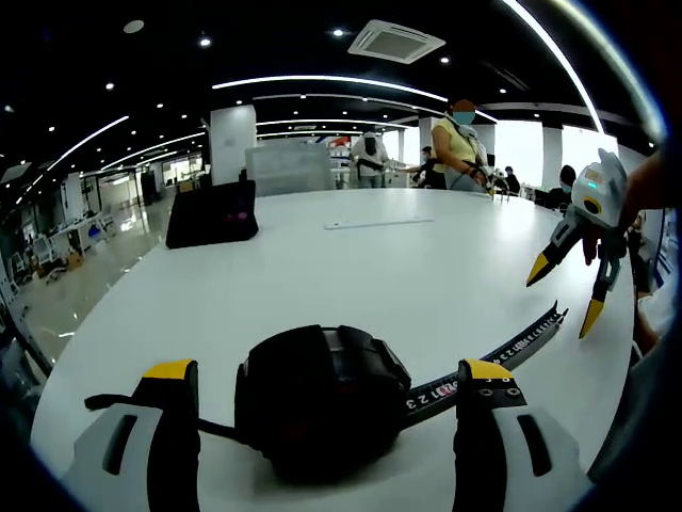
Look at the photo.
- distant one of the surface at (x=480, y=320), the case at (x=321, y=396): The surface at (x=480, y=320)
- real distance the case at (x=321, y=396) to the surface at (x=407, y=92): 581 centimeters
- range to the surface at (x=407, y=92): 400 centimeters
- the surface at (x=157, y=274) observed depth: 32 centimeters
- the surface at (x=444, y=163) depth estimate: 129 centimeters
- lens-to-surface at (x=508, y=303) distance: 23 centimeters
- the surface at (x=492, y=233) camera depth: 48 centimeters
